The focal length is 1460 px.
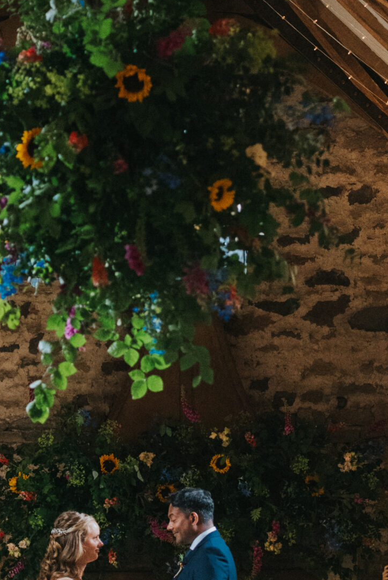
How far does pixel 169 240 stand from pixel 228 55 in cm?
48

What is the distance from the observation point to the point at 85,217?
3.49 metres

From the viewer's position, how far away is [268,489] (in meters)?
9.24

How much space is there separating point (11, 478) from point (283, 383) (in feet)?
7.28

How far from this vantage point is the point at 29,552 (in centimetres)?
917

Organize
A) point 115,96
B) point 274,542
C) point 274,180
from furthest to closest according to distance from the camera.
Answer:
point 274,542
point 274,180
point 115,96

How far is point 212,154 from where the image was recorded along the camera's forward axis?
3.52 m

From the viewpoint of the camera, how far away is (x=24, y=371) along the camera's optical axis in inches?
406

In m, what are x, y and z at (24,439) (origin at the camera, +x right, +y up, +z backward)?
(-1.18, -1.04, -10.19)

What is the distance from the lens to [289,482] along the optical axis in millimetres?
9241

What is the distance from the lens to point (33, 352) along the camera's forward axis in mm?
10327

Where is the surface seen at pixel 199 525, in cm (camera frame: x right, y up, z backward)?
(2, -99, -619)

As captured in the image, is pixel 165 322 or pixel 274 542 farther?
pixel 274 542

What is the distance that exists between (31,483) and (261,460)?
1.46 meters

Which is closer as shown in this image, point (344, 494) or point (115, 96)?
point (115, 96)

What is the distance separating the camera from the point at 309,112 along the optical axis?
11.9 feet

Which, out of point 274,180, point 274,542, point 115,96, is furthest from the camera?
point 274,542

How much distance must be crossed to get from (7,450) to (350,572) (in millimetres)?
2337

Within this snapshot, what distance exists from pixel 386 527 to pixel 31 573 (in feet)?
7.59

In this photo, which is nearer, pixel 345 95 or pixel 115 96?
pixel 115 96

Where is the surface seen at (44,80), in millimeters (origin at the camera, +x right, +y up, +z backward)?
(-364, 512, -3536)

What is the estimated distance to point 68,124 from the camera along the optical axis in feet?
11.4

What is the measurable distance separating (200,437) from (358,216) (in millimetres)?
2217
